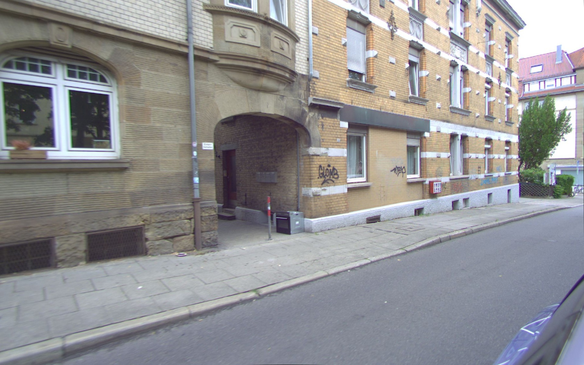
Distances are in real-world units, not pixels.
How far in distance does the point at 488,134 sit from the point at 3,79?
64.7 ft

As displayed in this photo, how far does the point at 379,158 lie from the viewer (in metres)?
10.6

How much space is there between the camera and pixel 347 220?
362 inches

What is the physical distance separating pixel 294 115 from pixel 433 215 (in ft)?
23.8

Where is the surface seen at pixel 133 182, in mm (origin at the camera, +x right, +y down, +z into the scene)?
(-2754, 55, 5372)

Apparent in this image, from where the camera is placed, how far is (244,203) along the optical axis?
11.1 m

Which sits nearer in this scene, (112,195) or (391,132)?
(112,195)

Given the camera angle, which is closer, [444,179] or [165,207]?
[165,207]

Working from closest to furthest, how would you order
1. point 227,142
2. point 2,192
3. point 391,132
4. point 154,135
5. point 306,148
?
point 2,192 → point 154,135 → point 306,148 → point 391,132 → point 227,142

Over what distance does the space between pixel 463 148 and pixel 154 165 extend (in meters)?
15.4

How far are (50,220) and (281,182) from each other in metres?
5.91

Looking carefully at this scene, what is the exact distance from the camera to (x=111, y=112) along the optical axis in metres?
5.26

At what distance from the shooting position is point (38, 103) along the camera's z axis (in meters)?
8.00

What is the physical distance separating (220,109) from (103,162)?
97.8 inches

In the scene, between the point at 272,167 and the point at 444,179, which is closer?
the point at 272,167

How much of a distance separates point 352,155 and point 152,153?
21.7ft

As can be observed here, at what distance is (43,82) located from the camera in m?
4.76

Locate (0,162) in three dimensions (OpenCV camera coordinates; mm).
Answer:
(-3996, -217, 4192)

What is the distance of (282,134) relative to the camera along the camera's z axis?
365 inches

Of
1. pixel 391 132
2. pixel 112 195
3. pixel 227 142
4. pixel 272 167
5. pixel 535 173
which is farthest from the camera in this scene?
pixel 535 173

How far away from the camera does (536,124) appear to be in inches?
1065

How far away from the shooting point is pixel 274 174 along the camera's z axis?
31.1 ft

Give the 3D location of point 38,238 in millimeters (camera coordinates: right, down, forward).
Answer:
(-3697, 853, 4467)
